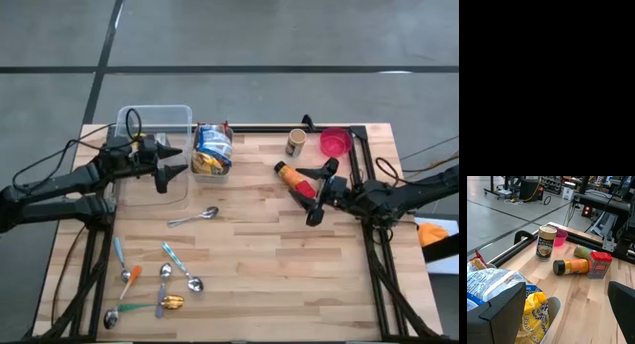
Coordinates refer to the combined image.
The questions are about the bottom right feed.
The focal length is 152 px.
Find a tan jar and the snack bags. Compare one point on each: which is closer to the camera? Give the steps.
Tan jar: at (546, 242), depth ≈ 48.9 cm
Snack bags: at (489, 285), depth ≈ 24.2 cm
Compare the depths: 24.2 < 48.9
Closer: snack bags
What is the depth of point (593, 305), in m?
0.405
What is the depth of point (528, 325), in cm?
22.2
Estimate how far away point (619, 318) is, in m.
0.092
